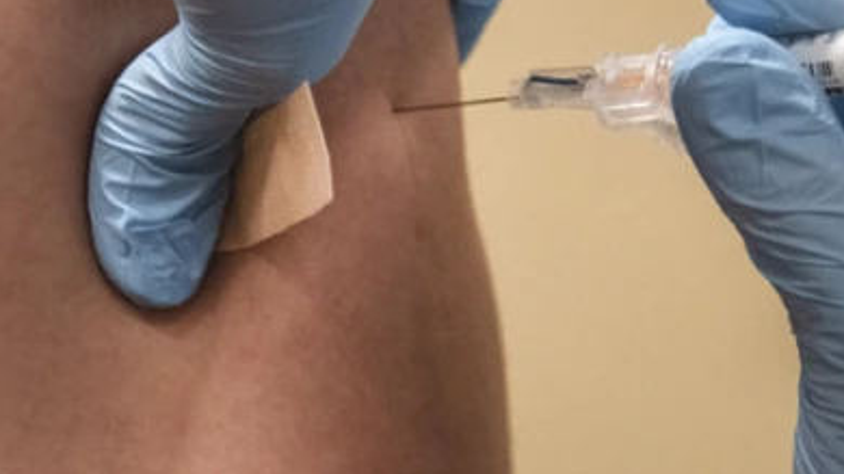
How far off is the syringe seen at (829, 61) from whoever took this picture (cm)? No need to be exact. It's 38cm away.
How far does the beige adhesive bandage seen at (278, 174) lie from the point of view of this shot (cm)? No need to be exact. Estimated at 39cm.
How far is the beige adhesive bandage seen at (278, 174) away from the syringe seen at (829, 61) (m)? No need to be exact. Approximately 0.10m.
